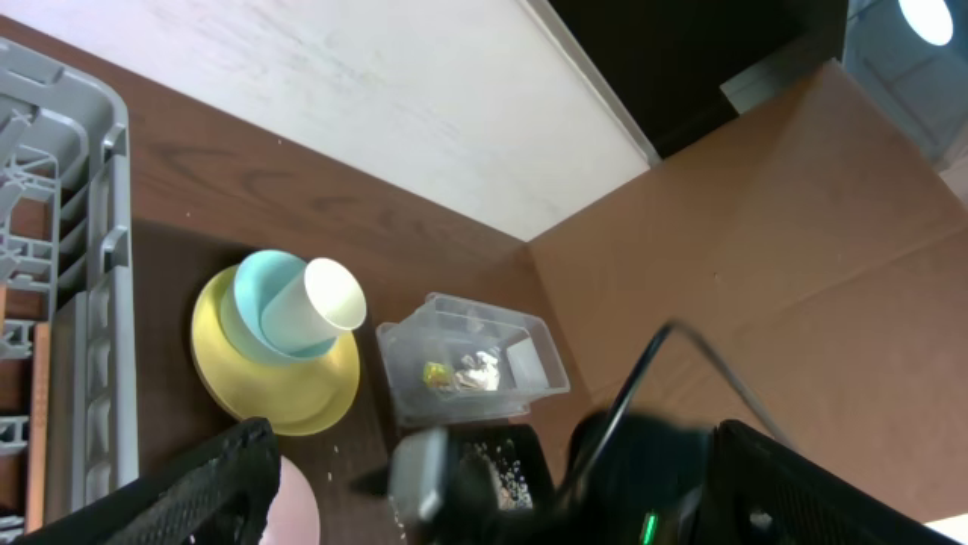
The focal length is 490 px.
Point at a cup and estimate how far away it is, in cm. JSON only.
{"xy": [313, 311], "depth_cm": 44.8}
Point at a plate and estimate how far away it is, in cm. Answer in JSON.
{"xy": [300, 394], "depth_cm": 49.3}
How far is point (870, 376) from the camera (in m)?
0.86
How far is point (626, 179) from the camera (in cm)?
116.5
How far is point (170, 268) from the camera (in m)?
0.45
